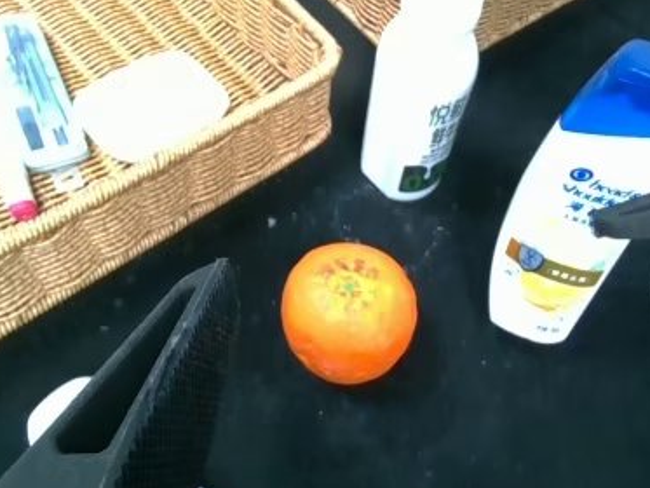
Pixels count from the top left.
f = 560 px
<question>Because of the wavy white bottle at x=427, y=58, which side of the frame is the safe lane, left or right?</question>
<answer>left</answer>
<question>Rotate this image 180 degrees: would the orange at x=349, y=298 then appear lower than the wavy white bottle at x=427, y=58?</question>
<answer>no</answer>
